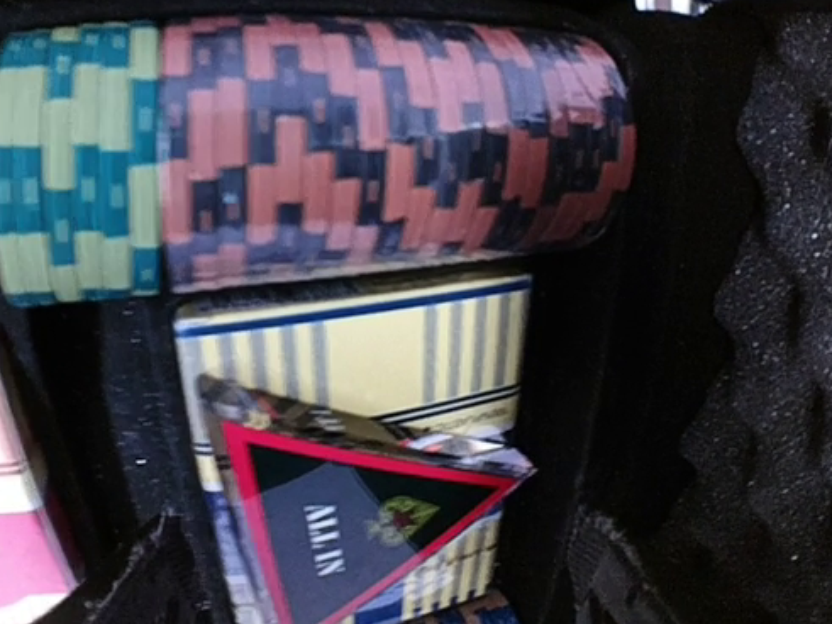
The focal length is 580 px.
Q: From the gripper's point of view, is the card box located at column 358, row 346 at most 15 mm off center from its aim line? Return a boolean.
A: False
Q: Would a 40 mm advance of the gripper push its fingertips past the spot where they're even with the card box located at column 358, row 346? Return a boolean.
A: True
